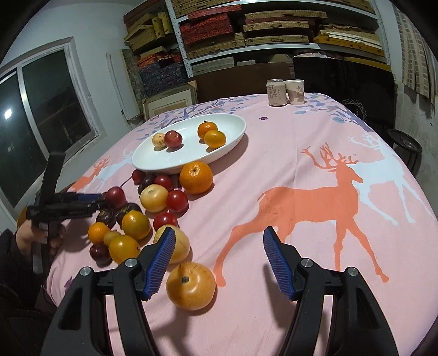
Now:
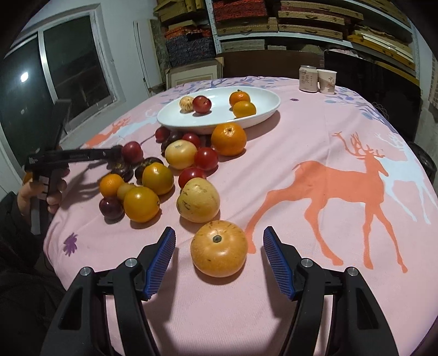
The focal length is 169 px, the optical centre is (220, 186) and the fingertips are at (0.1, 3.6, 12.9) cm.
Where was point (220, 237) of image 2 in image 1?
[187, 277]
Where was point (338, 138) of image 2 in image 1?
[305, 155]
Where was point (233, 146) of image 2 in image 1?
[199, 185]
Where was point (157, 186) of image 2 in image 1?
[136, 233]
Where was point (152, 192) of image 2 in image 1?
[132, 238]
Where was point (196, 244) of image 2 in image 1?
[169, 284]
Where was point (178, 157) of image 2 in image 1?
[151, 202]
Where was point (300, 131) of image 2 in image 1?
[268, 154]
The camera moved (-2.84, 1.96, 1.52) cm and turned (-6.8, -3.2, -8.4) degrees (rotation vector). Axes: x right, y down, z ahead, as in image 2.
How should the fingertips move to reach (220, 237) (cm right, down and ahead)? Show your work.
Match in image 1: (187, 277)
Lens distortion: too large to triangulate
Depth ≈ 11.1 cm
Right of the camera = (x - centre x) · depth / focal length = (220 - 220) · 11.1 / 169 = 0.0 cm
Down from the camera = (y - centre y) · depth / focal length = (237 - 186) · 11.1 / 169 = 3.3 cm
Offset = (right, down, depth) - fingertips = (0.0, 3.3, 11.1) - (0.1, 3.6, 12.9) = (-0.1, -0.3, -1.8) cm
Between the fingers? yes
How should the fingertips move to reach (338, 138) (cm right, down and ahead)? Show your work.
Match in image 1: (305, 155)
Lens distortion: too large to triangulate
Depth ≈ 21.4 cm
Right of the camera ≈ 18.9 cm
Down from the camera ≈ -7.7 cm
Offset = (right, down, depth) - fingertips = (18.9, -7.7, 21.4) - (0.1, 3.6, 12.9) = (18.8, -11.3, 8.5) cm
Between the fingers? no
